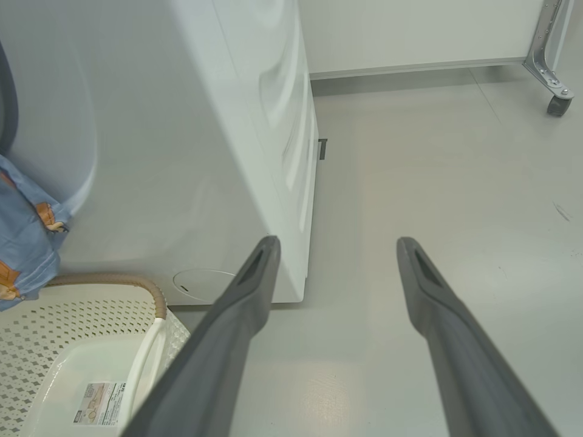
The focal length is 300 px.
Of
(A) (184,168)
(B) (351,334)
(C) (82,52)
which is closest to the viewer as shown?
(C) (82,52)

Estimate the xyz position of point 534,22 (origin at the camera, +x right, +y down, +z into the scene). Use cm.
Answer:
(56.9, -46.5, 62.4)

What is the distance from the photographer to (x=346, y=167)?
634 millimetres

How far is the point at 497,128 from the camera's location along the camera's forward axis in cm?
62.8

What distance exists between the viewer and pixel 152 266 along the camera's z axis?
36.7 cm

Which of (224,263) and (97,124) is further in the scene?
(224,263)

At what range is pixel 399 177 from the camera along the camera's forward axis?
0.59 meters

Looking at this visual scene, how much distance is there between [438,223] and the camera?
0.50 metres

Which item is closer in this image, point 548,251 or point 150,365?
point 150,365

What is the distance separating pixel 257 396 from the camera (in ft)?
1.27

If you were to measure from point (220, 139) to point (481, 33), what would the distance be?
768mm

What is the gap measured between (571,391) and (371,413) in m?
0.24

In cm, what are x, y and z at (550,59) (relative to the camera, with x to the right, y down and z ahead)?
(67.6, -42.1, 69.2)

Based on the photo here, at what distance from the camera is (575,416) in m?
0.29

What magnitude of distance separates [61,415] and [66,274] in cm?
19.8

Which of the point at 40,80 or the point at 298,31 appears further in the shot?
the point at 298,31

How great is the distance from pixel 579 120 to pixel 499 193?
13.08 inches

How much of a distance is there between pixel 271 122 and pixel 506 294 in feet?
1.31

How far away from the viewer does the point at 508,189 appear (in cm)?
51.5

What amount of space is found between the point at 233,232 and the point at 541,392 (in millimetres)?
405

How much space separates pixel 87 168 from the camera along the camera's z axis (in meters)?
0.26

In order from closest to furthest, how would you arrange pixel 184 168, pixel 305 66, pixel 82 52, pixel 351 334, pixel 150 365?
pixel 82 52 < pixel 184 168 < pixel 150 365 < pixel 351 334 < pixel 305 66

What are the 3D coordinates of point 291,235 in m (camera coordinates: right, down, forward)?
(-0.001, 0.021, 0.375)
